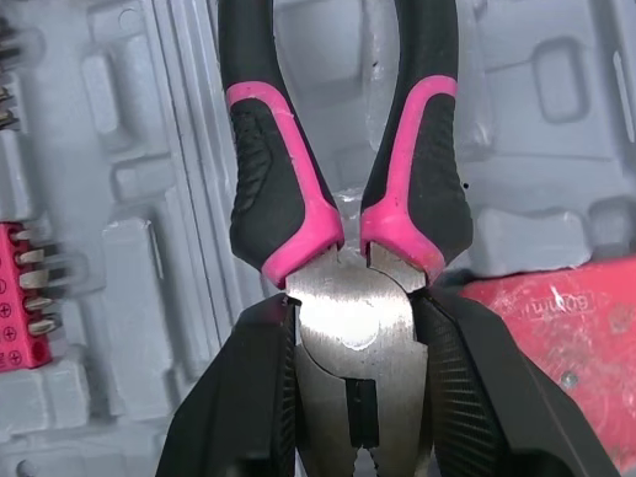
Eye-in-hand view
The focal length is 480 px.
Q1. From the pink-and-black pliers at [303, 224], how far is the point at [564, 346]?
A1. around 3.5 inches

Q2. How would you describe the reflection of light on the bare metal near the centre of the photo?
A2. A bright, glaring highlight

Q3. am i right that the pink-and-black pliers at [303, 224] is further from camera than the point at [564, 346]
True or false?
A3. false

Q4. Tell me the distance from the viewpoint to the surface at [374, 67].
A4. around 5.9 inches

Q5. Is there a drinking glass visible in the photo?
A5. No, there is no drinking glass visible.

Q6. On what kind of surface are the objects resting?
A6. They are resting in a grey plastic case with moulded recesses.

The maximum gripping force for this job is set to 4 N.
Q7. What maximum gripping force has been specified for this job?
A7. 4 N

